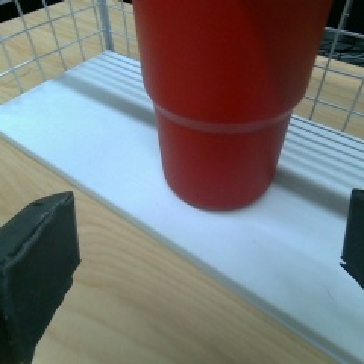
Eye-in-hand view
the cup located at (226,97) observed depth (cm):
14
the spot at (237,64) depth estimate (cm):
13
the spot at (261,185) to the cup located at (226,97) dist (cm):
8
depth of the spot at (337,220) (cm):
21
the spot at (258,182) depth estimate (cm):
20
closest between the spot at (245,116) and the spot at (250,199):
spot at (245,116)
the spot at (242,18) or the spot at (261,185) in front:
spot at (242,18)
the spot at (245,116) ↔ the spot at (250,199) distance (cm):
8
